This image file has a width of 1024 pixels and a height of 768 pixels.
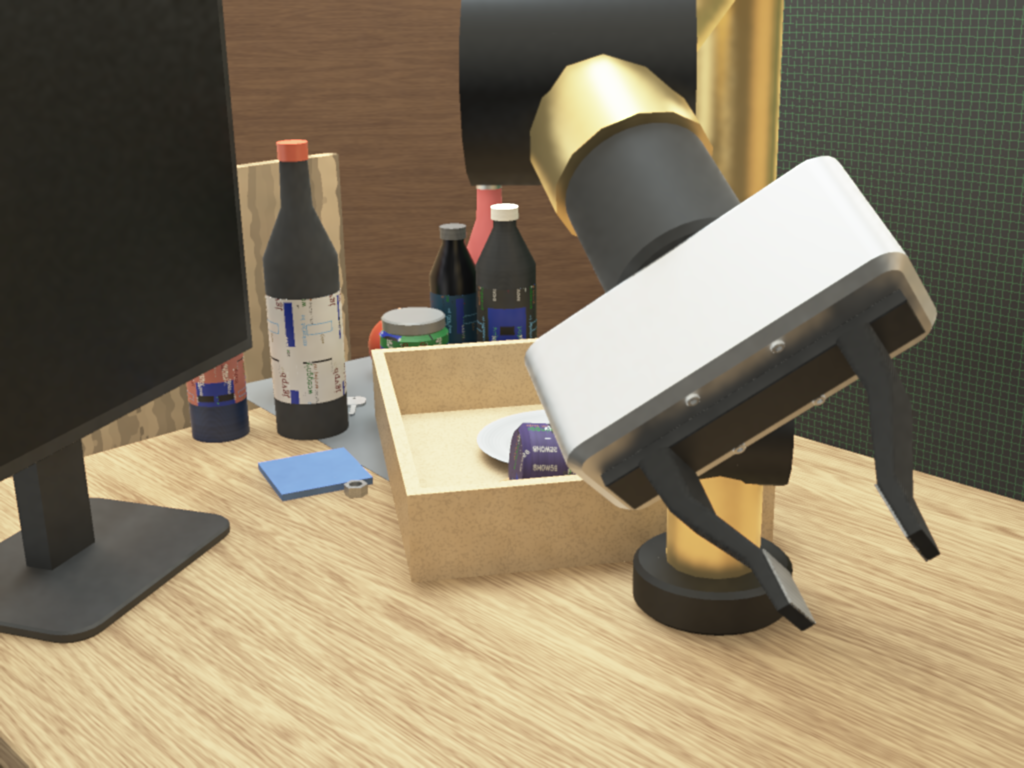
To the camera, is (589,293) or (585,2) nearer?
(585,2)

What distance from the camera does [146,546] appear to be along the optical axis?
1.05 metres

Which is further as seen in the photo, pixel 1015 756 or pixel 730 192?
pixel 1015 756

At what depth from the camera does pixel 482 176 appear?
559 mm

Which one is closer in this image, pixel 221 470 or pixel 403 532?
pixel 403 532

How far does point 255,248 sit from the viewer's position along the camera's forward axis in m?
1.72

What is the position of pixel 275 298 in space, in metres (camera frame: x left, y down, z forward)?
(0.237, -0.086, 1.264)

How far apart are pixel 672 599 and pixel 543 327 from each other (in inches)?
123.59

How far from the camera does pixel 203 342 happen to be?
3.831 feet

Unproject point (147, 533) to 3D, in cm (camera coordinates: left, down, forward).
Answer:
(31.0, 12.7, 107.3)

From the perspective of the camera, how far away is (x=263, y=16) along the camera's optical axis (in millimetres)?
3712

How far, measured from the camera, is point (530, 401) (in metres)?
1.39

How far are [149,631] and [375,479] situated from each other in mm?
317

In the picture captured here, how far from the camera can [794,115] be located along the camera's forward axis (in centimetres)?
154.9

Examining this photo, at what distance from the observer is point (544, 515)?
1.00 meters

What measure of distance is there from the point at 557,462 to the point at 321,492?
0.795ft

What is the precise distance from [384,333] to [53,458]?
458 mm
